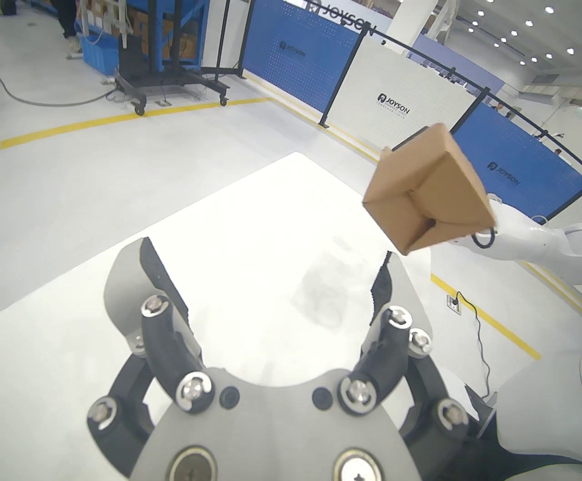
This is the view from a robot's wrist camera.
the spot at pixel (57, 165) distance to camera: 45.3 inches
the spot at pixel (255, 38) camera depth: 114.0 inches
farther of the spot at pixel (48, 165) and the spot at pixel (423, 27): the spot at pixel (423, 27)
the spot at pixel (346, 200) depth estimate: 28.4 inches
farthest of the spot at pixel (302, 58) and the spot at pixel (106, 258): the spot at pixel (302, 58)
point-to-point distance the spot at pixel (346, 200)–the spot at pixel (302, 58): 121.2 inches
